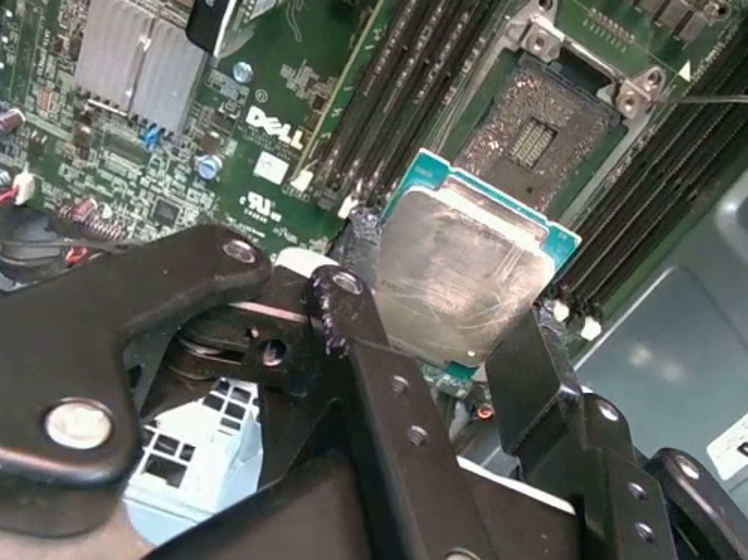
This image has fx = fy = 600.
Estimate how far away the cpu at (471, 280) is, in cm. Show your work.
True size ≈ 4.1 cm
Endpoints: (379, 229), (523, 310)
Apparent size = sqrt((523 - 379)^2 + (310 - 229)^2) = 165 px
Distance from the camera = focal length * true size / apparent size = 600 * 4.1 / 165 = 14.9 cm
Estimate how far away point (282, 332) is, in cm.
10.5
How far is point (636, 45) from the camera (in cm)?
23.6
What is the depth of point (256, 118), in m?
0.256
